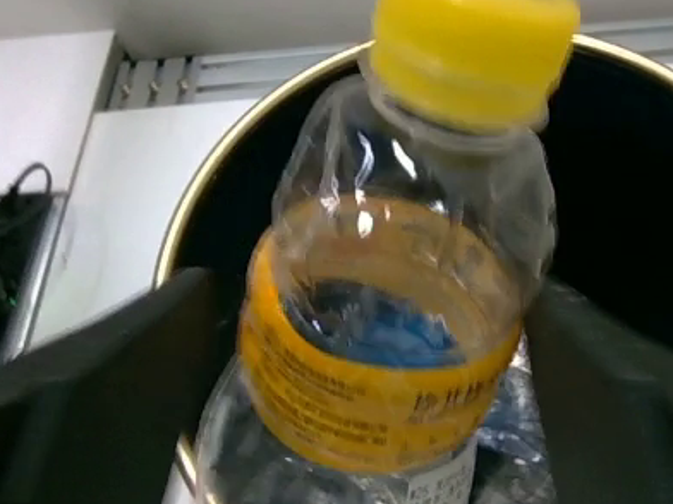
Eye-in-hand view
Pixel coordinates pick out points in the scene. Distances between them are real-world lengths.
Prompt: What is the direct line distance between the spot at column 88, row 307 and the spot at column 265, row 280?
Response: That's roughly 45.4 cm.

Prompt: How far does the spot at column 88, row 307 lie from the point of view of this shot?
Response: Looks like 54.7 cm.

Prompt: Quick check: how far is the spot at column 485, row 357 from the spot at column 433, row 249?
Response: Close to 2.3 cm.

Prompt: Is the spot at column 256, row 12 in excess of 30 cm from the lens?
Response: yes

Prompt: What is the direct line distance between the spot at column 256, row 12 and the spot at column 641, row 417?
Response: The distance is about 62.8 cm.

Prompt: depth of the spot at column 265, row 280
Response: Depth: 13.2 cm.

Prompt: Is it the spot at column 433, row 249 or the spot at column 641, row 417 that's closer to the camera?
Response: It looks like the spot at column 641, row 417 is nearer.

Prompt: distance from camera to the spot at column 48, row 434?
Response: Roughly 8.8 cm from the viewpoint.

